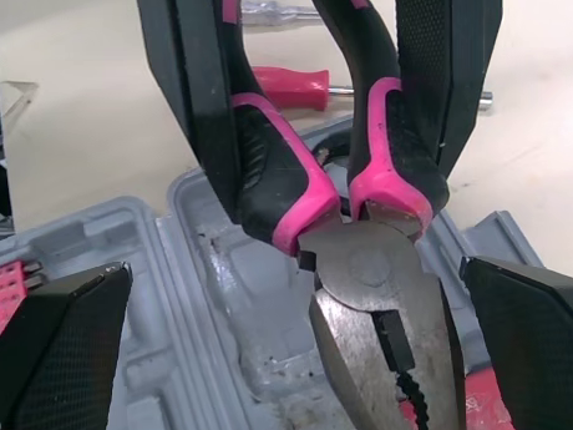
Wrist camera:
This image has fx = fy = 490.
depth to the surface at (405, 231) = 4.2 inches
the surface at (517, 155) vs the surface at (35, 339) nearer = the surface at (35, 339)
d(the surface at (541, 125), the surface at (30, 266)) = 11.2 inches
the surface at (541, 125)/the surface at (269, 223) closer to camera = the surface at (269, 223)
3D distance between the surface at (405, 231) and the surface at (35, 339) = 3.0 inches
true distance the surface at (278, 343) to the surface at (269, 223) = 5.1 inches
